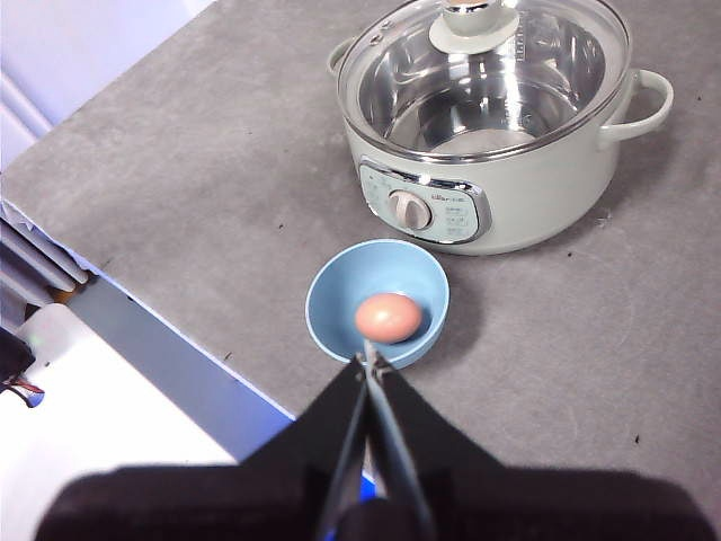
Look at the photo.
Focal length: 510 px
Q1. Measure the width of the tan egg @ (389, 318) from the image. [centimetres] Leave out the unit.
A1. 4.2

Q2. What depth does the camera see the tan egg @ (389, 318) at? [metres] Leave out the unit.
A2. 0.421

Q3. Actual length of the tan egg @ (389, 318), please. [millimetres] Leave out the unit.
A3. 59

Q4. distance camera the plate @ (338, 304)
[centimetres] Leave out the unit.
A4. 45.0

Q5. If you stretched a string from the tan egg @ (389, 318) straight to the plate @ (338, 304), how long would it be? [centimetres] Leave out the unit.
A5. 5.4

